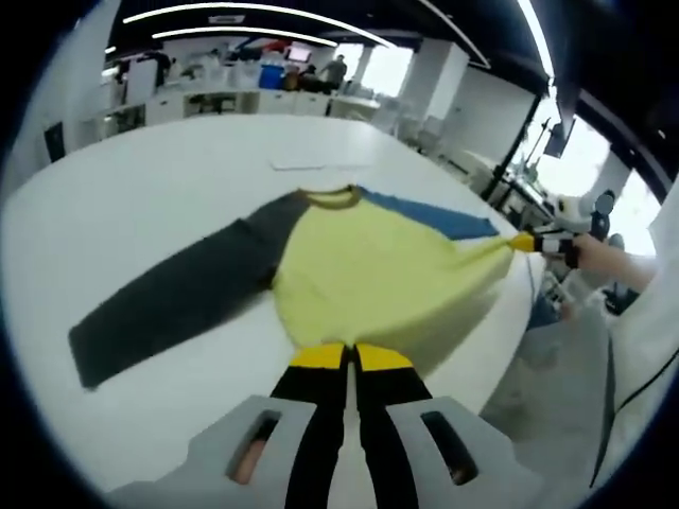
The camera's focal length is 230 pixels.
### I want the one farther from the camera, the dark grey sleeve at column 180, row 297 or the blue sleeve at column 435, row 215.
The blue sleeve is the farther one.

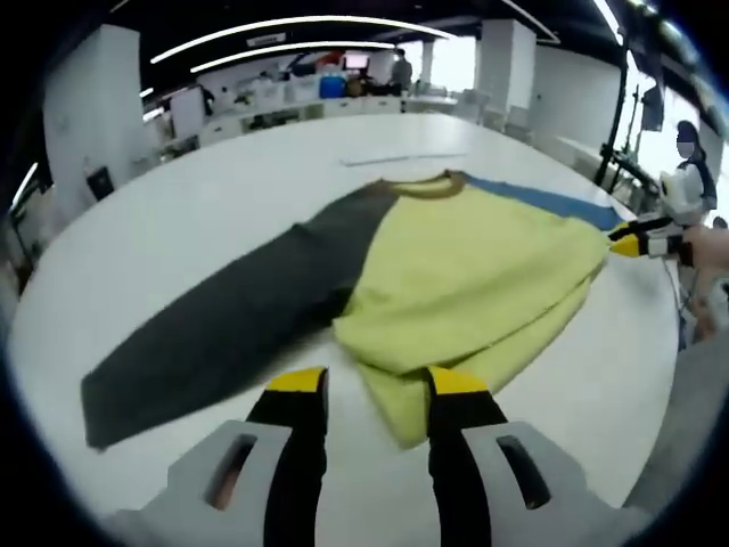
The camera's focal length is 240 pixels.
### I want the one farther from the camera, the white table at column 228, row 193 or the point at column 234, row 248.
The white table at column 228, row 193 is the farther one.

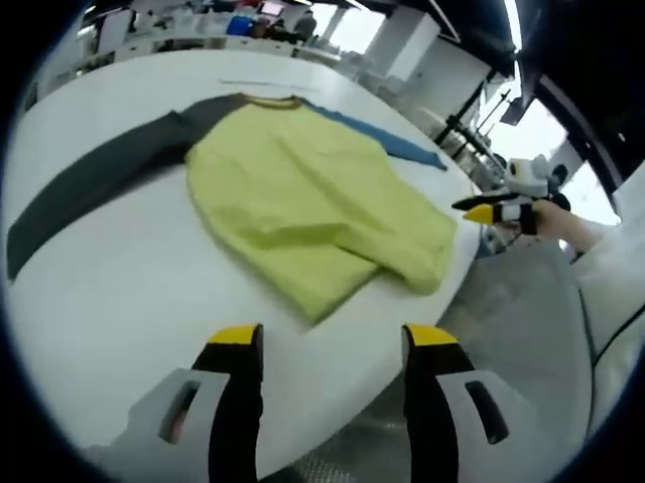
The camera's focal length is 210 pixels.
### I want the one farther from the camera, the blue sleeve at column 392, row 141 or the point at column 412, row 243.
The blue sleeve at column 392, row 141 is the farther one.

